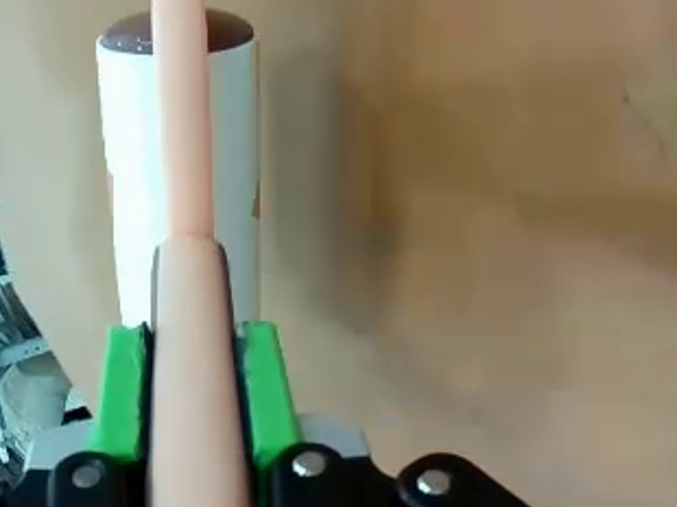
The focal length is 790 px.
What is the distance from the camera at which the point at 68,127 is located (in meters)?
0.429

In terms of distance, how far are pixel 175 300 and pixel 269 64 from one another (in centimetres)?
11.3

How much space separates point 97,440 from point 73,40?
1.041 ft

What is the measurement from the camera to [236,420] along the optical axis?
0.132 metres

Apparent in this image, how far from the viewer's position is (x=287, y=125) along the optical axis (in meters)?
0.243

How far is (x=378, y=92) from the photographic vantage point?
0.203m

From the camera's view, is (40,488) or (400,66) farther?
(400,66)

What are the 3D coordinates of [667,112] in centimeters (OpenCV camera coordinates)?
(6.1, -2.5, 13.7)

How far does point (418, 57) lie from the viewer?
187 millimetres

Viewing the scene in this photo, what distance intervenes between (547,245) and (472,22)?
2.02 inches

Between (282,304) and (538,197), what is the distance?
12.4 centimetres

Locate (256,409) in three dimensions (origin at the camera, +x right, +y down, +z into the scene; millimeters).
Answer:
(-13, 27, 133)

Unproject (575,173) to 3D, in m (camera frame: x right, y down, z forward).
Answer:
(0.049, -0.016, 0.159)

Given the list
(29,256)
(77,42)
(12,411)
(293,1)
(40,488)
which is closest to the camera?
(40,488)

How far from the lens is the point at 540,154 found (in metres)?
0.165

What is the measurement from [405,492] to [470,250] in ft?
0.290

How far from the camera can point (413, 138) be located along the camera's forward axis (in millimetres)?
197

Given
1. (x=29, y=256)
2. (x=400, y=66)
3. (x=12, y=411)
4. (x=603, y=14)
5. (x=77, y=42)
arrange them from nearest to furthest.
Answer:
1. (x=603, y=14)
2. (x=400, y=66)
3. (x=77, y=42)
4. (x=29, y=256)
5. (x=12, y=411)

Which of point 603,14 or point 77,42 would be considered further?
point 77,42

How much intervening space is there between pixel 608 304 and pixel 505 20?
63 mm

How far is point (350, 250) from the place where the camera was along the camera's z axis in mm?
233

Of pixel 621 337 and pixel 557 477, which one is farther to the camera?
pixel 557 477

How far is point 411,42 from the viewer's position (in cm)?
18.7
